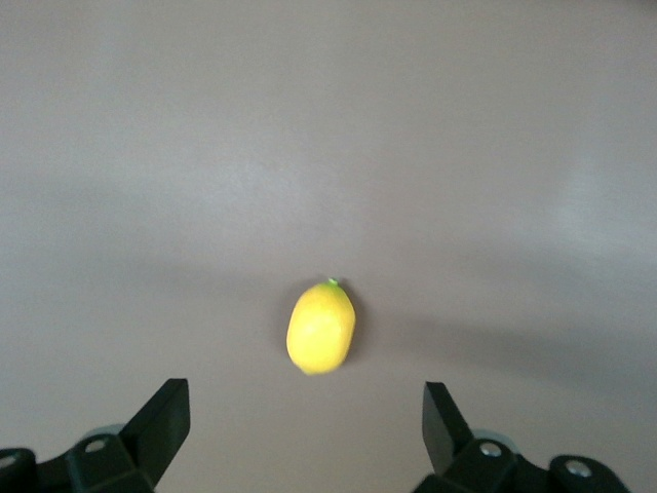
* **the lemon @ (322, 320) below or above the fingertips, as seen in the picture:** Above.
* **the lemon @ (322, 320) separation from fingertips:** 187 millimetres.
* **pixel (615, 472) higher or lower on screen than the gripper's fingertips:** Lower.
